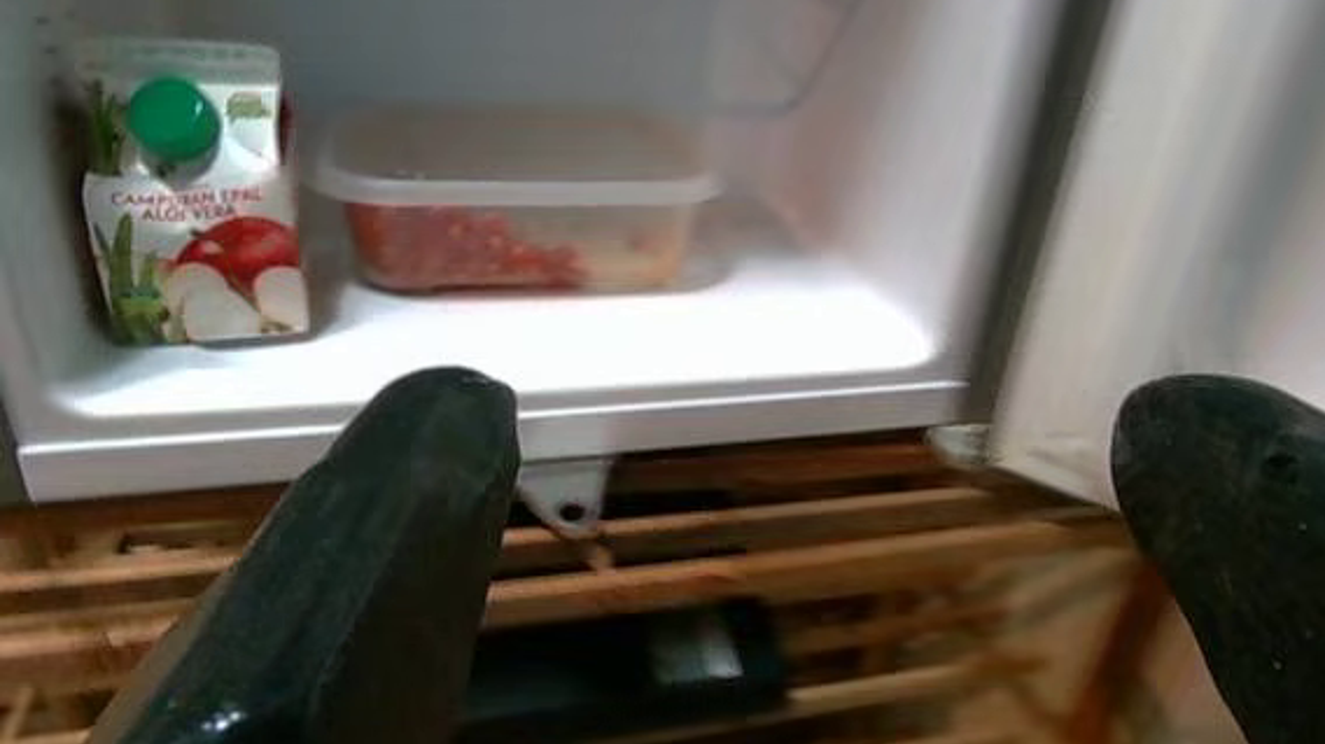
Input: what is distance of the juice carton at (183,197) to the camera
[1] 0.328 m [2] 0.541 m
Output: [1] 0.328 m
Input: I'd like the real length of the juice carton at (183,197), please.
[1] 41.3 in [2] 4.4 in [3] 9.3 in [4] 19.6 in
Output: [2] 4.4 in
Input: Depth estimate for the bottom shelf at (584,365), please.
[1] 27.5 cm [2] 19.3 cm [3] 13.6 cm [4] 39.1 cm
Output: [4] 39.1 cm
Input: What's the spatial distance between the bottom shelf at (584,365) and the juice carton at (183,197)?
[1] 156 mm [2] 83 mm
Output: [1] 156 mm
